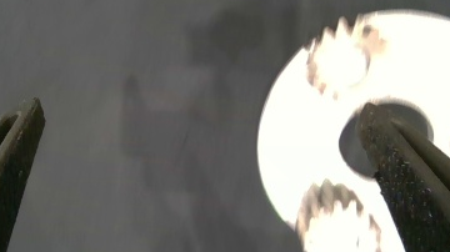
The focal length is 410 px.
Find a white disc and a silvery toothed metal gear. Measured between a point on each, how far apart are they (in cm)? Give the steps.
White disc: pixel (439, 71), depth ≈ 21.0 cm
Silvery toothed metal gear: pixel (336, 226), depth ≈ 20.3 cm
Difference in the image plane ≈ 9.8 cm
Depth difference = 21.0 - 20.3 = 0.7 cm
Distance = sqrt(difference in the image plane^2 + depth difference^2) = sqrt(9.8^2 + 0.7^2) = 9.8 cm
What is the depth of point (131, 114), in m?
0.242
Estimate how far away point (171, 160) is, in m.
0.246
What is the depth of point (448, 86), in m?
0.212
